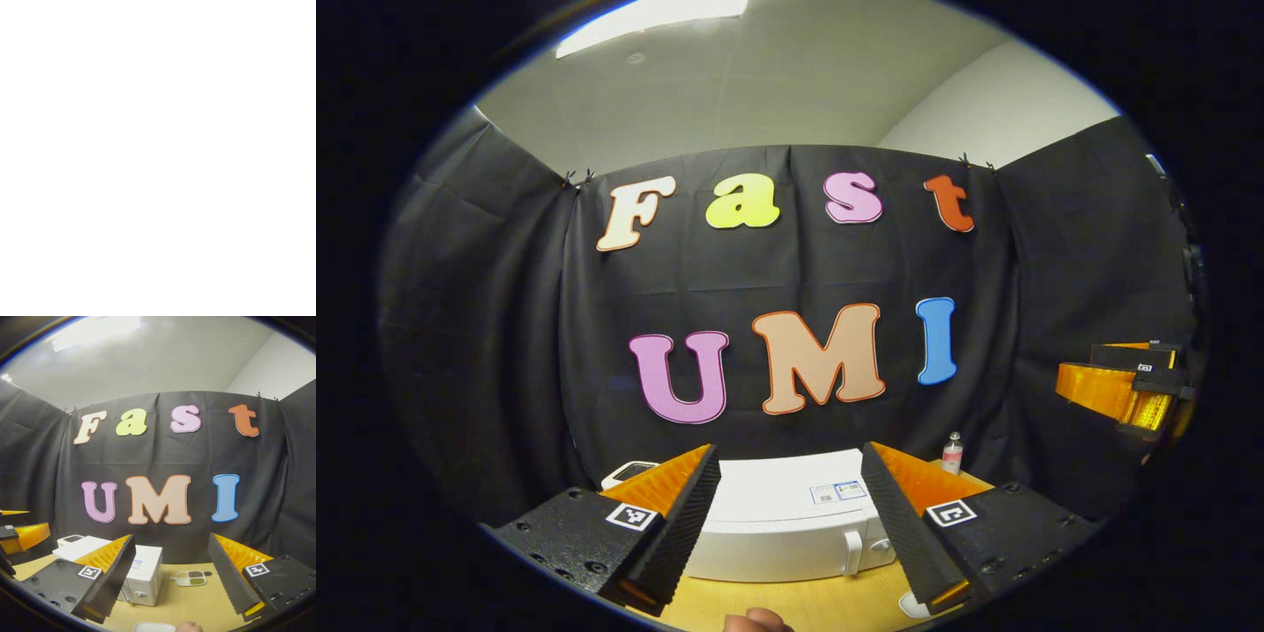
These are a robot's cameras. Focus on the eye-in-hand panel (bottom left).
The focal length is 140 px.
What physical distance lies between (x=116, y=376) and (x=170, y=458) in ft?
7.17

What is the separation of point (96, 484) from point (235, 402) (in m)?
1.18

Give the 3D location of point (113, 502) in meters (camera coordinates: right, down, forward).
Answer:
(-0.275, 0.196, 0.823)

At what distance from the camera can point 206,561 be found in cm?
68.9

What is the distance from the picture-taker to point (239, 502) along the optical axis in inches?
27.93

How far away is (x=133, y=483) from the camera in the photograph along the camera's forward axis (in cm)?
82.5

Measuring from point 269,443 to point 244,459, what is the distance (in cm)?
26.2

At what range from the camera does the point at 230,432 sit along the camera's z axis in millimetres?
770

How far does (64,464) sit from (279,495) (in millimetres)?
1567

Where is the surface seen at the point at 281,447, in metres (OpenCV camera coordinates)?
(0.831, -0.219, 0.668)

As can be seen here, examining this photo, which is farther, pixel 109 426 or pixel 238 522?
pixel 109 426

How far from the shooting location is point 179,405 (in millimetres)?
873

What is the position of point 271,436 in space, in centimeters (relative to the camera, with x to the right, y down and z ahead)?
(76.9, -30.3, 70.0)

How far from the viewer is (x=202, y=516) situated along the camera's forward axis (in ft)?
2.41

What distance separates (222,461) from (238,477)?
154 millimetres

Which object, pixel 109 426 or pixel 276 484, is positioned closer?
pixel 276 484

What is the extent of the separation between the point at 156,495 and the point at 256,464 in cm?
66.2

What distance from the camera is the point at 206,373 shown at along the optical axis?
1670 millimetres

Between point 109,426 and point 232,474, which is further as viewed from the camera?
point 109,426

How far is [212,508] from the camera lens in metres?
0.73

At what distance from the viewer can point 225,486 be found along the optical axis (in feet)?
2.42
